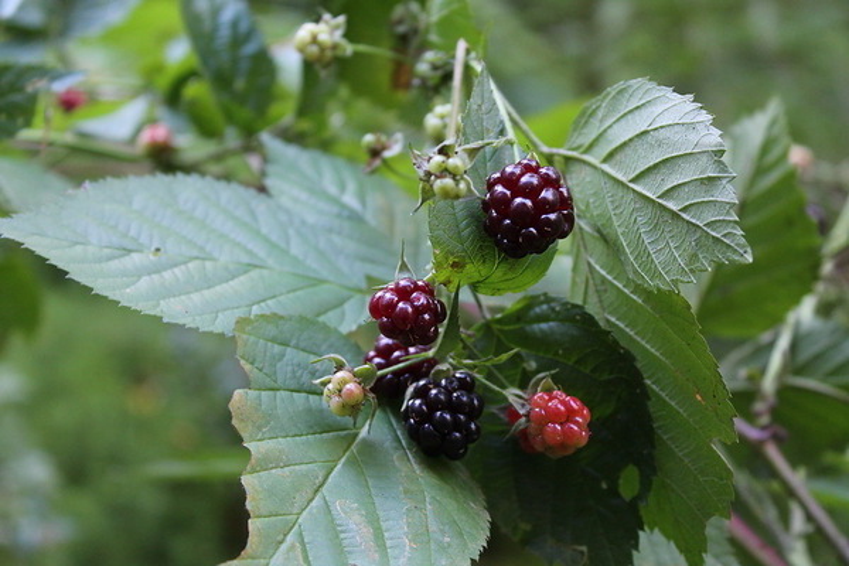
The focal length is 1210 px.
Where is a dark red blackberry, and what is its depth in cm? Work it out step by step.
Position in the image: (527, 208)
Edges: (521, 256), (532, 159)
Apparent span = √((532 - 521)² + (256 - 159)²) = 98 px
Real span ≈ 1.4 cm
Depth = focal length × real span / apparent span = 1210 × 1.4 / 98 = 17.3 cm
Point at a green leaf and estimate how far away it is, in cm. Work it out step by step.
Position in the image: (766, 235)
Edges: (752, 334), (774, 102)
Apparent span = √((774 - 752)² + (334 - 102)²) = 233 px
Real span ≈ 4.9 cm
Depth = focal length × real span / apparent span = 1210 × 4.9 / 233 = 25.4 cm
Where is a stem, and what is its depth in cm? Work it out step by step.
Position in the image: (75, 145)
Edges: (19, 133), (145, 157)
Apparent span = √((145 - 19)² + (157 - 133)²) = 128 px
Real span ≈ 3.0 cm
Depth = focal length × real span / apparent span = 1210 × 3.0 / 128 = 28.4 cm
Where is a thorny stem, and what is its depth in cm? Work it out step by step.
Position in the image: (457, 88)
Edges: (452, 139), (461, 40)
Apparent span = √((461 - 452)² + (139 - 40)²) = 99 px
Real span ≈ 1.6 cm
Depth = focal length × real span / apparent span = 1210 × 1.6 / 99 = 19.6 cm
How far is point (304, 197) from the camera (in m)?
0.234
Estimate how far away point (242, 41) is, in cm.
26.3
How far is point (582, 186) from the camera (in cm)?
18.9
